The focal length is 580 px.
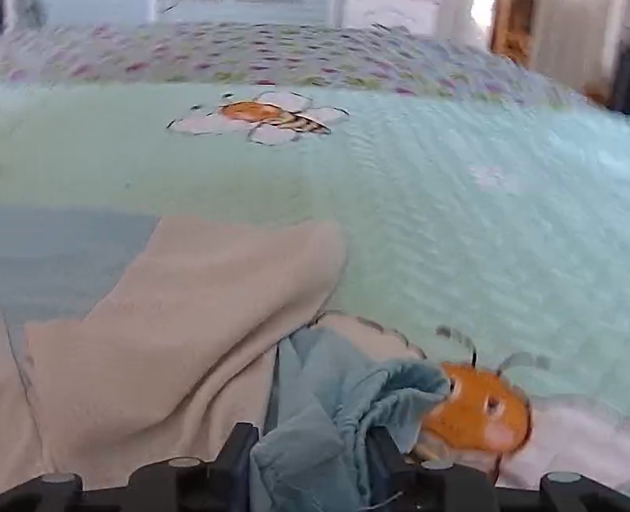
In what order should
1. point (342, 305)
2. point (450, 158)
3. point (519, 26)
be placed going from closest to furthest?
point (342, 305) → point (450, 158) → point (519, 26)

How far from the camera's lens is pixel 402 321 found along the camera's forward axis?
23.0cm

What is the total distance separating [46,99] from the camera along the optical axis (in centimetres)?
53.8

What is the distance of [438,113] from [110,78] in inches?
15.81

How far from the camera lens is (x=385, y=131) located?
18.93 inches

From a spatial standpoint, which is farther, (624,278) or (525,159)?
(525,159)

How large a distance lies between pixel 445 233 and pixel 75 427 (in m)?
0.215

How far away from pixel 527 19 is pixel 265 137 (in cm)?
309.0

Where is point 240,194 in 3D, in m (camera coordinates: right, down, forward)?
(-0.043, -0.036, 0.338)

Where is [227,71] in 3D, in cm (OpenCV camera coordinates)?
(-11.1, -23.8, 71.7)

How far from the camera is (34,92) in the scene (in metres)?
0.574

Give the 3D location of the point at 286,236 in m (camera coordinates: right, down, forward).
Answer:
(-0.013, -0.010, 0.277)

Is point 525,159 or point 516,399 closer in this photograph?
point 516,399

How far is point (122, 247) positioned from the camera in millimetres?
263

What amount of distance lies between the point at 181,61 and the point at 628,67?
3.134 ft

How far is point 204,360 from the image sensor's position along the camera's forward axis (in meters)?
0.195

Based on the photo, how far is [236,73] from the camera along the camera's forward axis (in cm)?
70.7

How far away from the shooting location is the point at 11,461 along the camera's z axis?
148mm

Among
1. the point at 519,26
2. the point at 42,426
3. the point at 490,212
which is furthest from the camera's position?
the point at 519,26

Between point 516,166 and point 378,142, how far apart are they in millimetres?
110

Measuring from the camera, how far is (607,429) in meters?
0.178

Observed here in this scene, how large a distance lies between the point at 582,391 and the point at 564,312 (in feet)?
0.185

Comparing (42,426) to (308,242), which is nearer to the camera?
(42,426)
